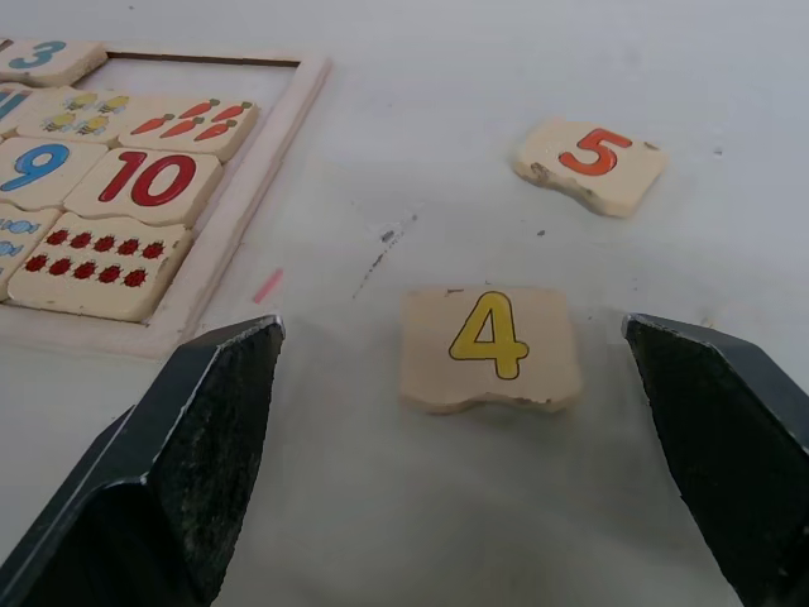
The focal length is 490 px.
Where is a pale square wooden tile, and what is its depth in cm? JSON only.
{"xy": [478, 344], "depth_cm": 10.1}
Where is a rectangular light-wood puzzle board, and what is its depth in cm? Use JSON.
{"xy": [218, 116], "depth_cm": 15.0}
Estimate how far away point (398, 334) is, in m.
0.106
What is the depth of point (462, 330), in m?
0.104
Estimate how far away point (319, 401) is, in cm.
9.8
